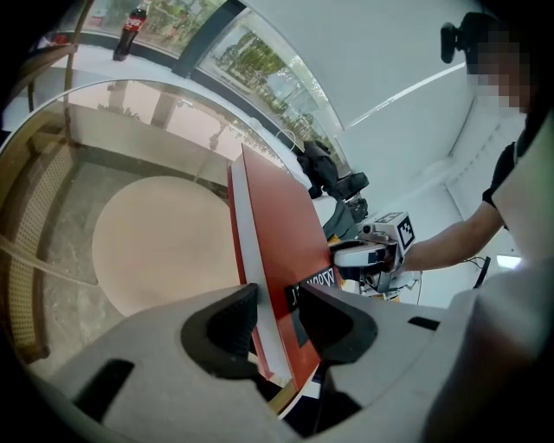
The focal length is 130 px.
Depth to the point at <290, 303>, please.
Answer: ~4.0 in
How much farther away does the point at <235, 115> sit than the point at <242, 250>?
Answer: ~7.7 in
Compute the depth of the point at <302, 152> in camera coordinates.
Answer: ~33.6 in
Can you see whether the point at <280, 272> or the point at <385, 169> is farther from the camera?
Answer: The point at <385, 169>
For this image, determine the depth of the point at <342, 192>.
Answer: ~42.3 in
